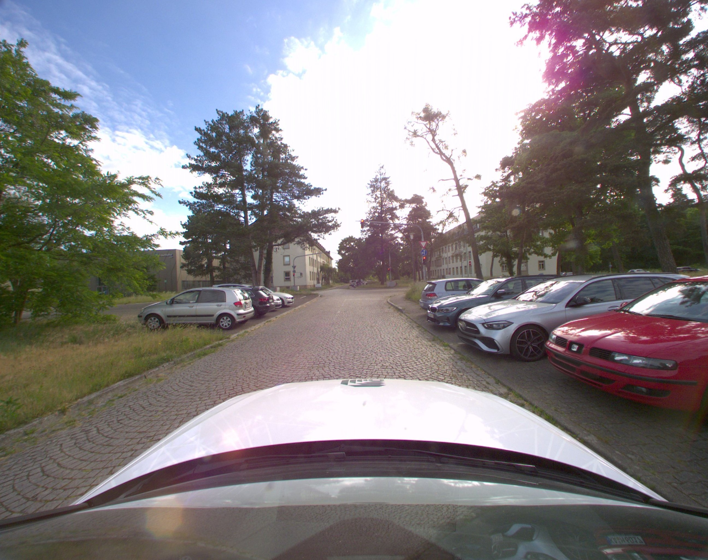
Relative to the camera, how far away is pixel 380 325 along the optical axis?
8983 millimetres

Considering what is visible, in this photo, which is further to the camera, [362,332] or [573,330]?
[362,332]

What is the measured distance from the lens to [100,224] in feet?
28.1

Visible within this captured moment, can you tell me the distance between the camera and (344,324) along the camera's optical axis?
935cm

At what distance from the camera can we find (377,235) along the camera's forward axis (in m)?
53.1

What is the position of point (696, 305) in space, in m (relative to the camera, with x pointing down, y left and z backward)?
(0.41, -5.10, -4.01)

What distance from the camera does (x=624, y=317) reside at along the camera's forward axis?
3.47 metres

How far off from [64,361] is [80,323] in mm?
5904

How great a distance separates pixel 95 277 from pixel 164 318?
403cm

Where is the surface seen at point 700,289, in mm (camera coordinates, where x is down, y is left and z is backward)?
(145, -4375, -3395)

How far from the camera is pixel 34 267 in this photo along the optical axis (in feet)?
22.0

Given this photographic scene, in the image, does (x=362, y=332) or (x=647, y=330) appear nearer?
(x=647, y=330)

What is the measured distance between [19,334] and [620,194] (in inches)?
797

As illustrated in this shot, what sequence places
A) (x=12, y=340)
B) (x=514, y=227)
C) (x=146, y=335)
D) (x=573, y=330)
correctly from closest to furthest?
1. (x=573, y=330)
2. (x=146, y=335)
3. (x=12, y=340)
4. (x=514, y=227)

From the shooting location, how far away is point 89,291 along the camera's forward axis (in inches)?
298

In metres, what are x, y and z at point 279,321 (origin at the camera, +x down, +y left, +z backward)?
(1.81, 3.36, -11.26)

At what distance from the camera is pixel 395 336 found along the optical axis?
7119 mm

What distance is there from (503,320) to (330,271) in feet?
241

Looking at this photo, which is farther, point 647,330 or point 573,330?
point 573,330

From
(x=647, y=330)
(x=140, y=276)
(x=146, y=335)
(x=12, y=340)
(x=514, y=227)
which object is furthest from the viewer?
(x=514, y=227)

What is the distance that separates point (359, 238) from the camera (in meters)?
55.1

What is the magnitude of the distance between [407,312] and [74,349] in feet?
35.9

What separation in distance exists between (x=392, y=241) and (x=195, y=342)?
140ft
